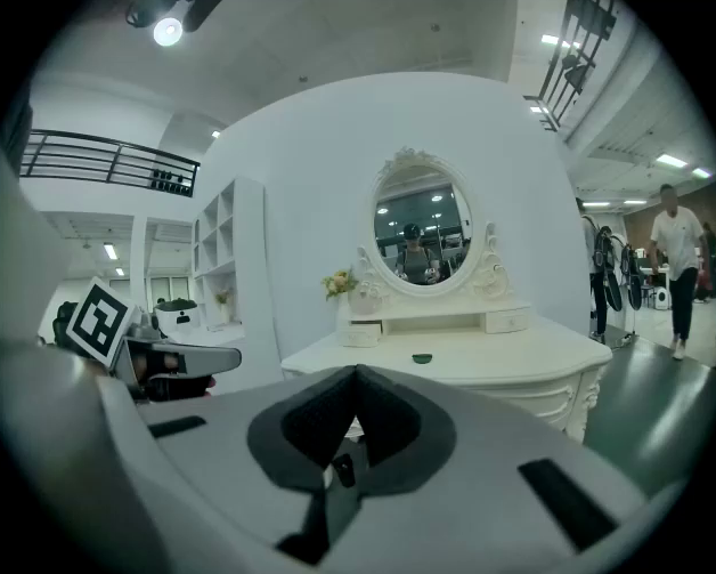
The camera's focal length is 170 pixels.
**Question:** Along the viewing direction, how far away is the point at <404, 237>? Reply in plain English.
**Answer:** The z-distance from the camera to the point at <404, 237> is 773 millimeters.

**Question:** is the point at <266, 342> closer than 500 millimeters to the camera
Reply YES or NO.
**Answer:** NO

**Question:** What's the distance to the point at <371, 155> from the camera position? Reply in plain English.
**Answer:** The distance from the camera to the point at <371, 155> is 792 millimeters.

**Question:** Depth reading at the point at <482, 199>? Reply in plain English.
**Answer:** The point at <482, 199> sits 593 millimeters from the camera.

**Question:** How far off is the point at <458, 294> from whoever took this picture? Reply in plain English.
**Answer:** The point at <458, 294> sits 667 millimeters from the camera.

